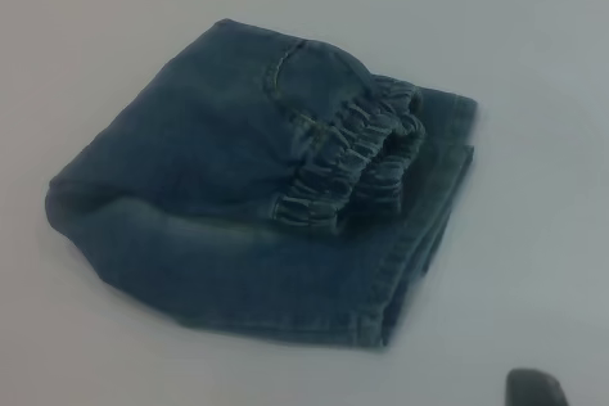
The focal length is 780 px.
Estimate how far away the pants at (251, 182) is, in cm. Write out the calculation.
Actual span ≈ 25.4 cm
Opposite edges: (107, 127), (435, 253)
Span in the image = √((435 - 107)² + (253 - 127)²) = 351 px
Distance = focal length × actual span / span in the image = 780 × 25.4 / 351 = 56.4 cm
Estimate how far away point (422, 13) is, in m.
0.720
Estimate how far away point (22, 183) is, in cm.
60.8
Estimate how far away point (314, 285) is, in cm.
50.7
